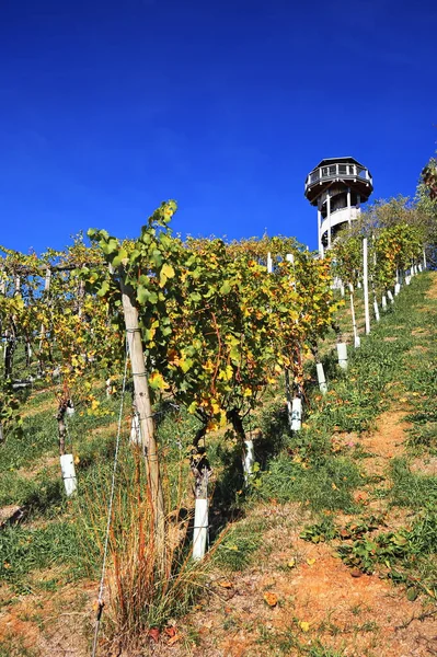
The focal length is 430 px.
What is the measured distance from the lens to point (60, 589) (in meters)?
4.52

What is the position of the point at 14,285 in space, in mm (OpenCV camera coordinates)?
(-4704, -999, 9984)

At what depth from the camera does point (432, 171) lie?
3.06m

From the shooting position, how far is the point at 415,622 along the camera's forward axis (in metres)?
3.43

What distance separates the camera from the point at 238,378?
17.6 feet

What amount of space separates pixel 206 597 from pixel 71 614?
1.26 m

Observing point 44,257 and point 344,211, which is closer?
point 44,257

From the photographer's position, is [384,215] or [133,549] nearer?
[133,549]

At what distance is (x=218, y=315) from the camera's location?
227 inches

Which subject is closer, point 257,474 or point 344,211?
point 257,474

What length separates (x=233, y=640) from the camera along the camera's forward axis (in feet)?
11.5

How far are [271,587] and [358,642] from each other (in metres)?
1.00

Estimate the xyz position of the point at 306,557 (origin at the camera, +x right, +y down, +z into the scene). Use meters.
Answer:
(0.91, 2.39, 4.51)

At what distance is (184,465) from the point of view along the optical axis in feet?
23.5

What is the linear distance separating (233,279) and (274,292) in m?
2.41

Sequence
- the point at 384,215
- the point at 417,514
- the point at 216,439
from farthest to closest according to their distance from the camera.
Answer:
the point at 384,215 → the point at 216,439 → the point at 417,514

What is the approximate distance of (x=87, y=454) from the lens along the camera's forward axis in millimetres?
8969

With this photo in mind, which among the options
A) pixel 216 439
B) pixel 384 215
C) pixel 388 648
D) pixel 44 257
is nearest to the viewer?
pixel 388 648

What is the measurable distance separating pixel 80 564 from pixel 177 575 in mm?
1374

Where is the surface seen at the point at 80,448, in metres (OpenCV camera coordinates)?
(-2.99, 2.60, 9.38)

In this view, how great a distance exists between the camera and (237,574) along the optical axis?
4.40 m

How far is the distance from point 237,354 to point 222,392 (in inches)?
26.9

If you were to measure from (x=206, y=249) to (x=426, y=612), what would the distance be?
17.0 ft
